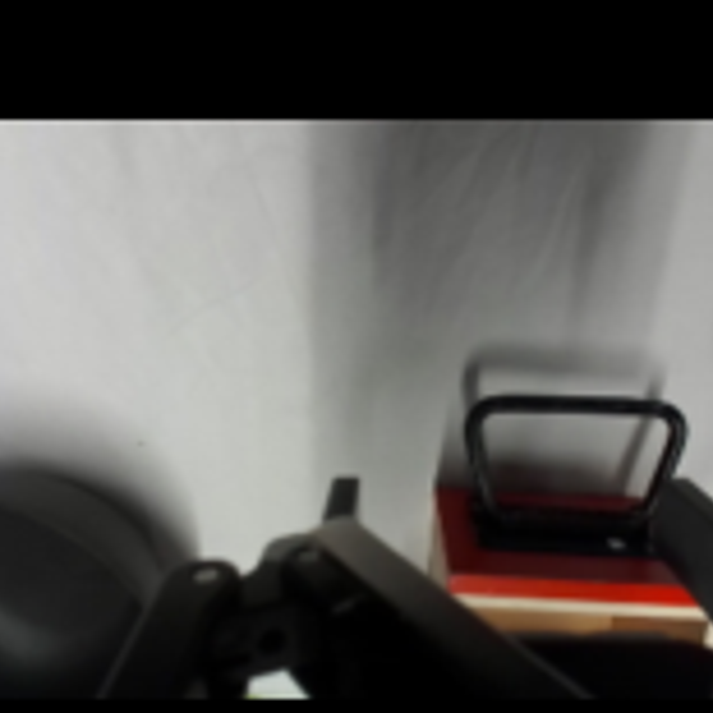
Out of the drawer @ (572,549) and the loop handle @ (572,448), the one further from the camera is the loop handle.
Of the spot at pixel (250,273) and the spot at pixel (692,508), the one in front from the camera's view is the spot at pixel (692,508).
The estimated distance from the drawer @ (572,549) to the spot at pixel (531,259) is 13.5 centimeters.
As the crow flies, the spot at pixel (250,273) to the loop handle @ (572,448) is 18.8 centimeters.
